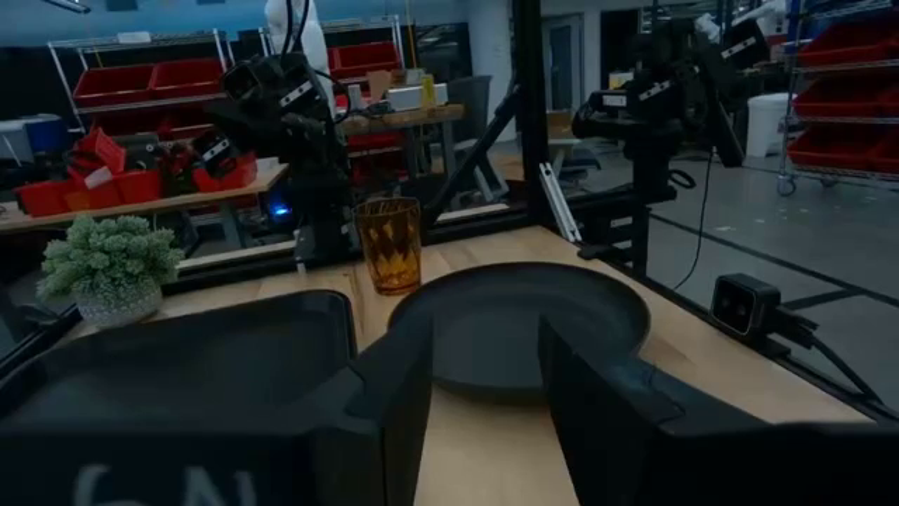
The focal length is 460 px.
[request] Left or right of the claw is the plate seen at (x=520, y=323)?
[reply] Right.
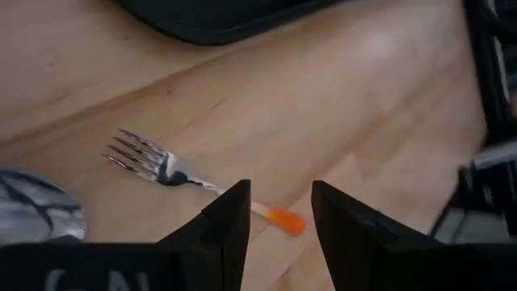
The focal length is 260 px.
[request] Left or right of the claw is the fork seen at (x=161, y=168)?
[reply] Left.
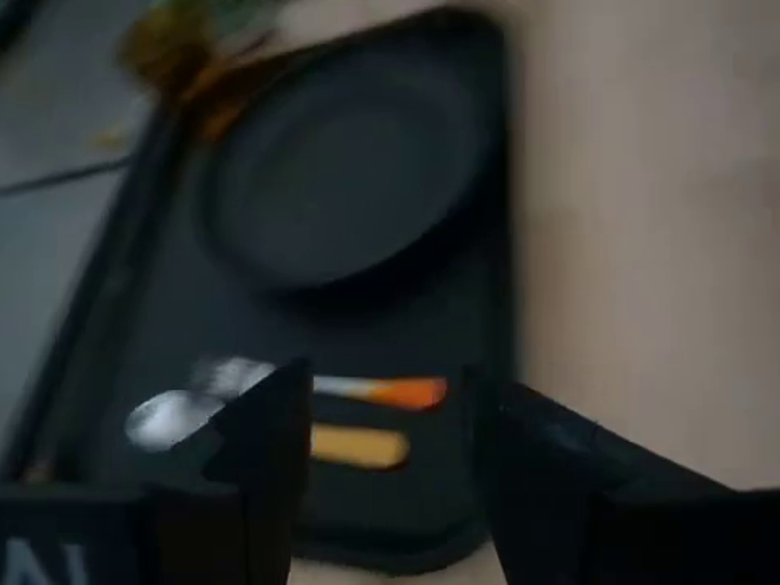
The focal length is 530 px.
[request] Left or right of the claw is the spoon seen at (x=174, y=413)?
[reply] Left.
